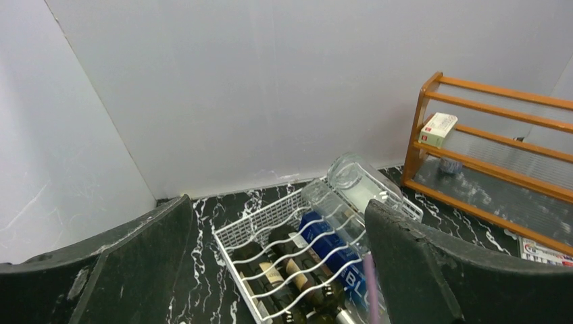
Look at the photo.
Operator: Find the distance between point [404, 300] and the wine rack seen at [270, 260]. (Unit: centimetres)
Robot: 54.2 centimetres
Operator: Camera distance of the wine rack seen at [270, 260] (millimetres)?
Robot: 616 millimetres
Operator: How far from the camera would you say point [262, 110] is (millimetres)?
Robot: 760 millimetres
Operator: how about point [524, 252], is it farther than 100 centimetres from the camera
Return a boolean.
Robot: false
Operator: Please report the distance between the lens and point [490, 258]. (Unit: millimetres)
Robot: 69 millimetres
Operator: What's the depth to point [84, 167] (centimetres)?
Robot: 57.9 centimetres
